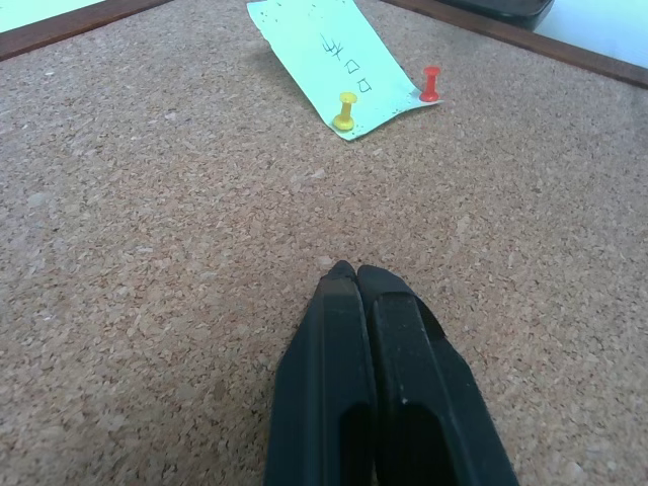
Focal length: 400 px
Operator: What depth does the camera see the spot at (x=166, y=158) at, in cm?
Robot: 13.1cm from the camera.
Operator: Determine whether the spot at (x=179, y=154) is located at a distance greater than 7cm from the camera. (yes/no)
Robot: Yes.
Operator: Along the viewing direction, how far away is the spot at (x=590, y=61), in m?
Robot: Estimated at 0.201m.
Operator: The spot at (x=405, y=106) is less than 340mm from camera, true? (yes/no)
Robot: Yes.
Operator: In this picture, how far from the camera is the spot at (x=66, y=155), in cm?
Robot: Close to 12.9cm.
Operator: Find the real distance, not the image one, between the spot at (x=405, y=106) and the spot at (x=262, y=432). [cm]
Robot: The distance is about 13.2cm.
